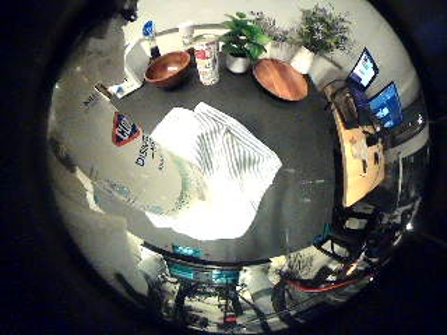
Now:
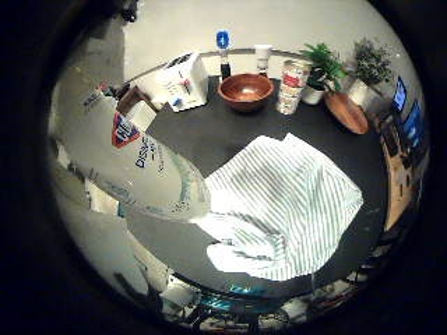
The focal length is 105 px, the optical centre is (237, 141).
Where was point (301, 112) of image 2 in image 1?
[224, 81]
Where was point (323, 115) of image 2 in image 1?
[249, 82]
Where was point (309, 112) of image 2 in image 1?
[233, 80]
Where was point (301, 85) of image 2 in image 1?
[209, 56]
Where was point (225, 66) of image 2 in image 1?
[155, 49]
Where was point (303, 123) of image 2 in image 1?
[224, 91]
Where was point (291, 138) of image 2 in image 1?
[202, 107]
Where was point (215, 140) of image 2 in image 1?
[145, 117]
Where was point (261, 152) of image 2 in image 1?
[174, 122]
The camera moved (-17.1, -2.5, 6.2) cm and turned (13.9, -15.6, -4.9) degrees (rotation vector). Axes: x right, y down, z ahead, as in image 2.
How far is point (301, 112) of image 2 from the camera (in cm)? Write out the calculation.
Same point in image 1: (224, 81)
Lens distortion: too large to triangulate
Depth by eye ≈ 36.1 cm
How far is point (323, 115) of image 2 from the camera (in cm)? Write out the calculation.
Same point in image 1: (249, 82)
Lens distortion: too large to triangulate
Depth by eye ≈ 34.6 cm
